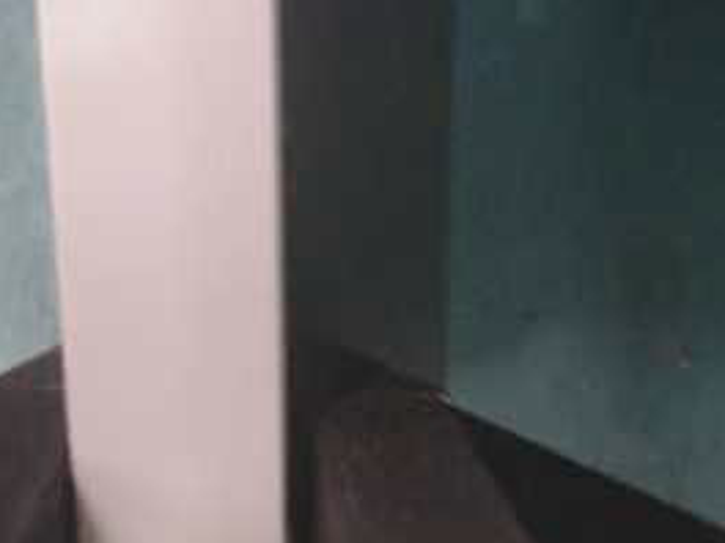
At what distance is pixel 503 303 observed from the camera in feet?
0.557

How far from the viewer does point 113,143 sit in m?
0.110

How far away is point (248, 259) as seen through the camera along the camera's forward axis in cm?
11.3

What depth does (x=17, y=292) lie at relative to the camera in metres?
0.170

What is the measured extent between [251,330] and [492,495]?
0.063ft

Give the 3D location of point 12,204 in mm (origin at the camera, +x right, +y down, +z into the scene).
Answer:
(-33, -6, 167)

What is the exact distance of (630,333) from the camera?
172 mm

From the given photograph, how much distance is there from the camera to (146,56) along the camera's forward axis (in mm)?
108

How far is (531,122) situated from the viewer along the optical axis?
163mm

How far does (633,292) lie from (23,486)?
0.080 meters

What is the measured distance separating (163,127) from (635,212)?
0.225 ft

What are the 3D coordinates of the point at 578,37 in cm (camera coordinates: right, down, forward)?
(1.9, -2.1, 16.1)

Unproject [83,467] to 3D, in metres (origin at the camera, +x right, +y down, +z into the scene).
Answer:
(-0.019, 0.013, 0.119)

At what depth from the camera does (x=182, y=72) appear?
0.109m

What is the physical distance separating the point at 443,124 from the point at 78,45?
0.059 metres

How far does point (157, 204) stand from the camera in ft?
0.367
